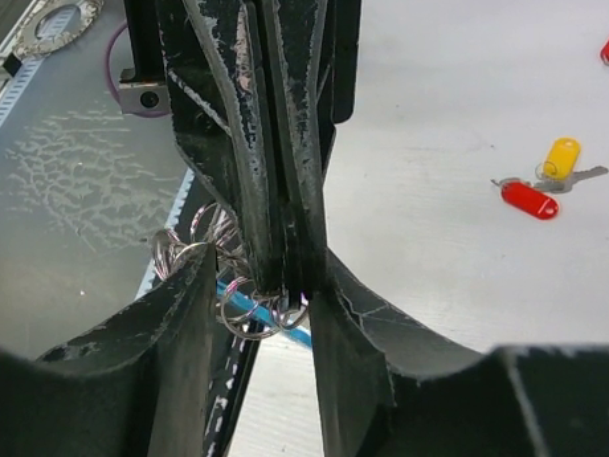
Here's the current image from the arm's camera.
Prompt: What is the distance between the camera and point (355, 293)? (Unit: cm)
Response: 10.5 centimetres

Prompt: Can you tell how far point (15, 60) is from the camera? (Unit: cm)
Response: 76.3 centimetres

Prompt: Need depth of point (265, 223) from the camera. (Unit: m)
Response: 0.102 metres

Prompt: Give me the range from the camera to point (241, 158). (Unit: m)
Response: 0.106 metres

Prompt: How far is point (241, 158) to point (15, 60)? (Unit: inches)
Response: 32.6 inches

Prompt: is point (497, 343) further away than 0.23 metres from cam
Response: yes

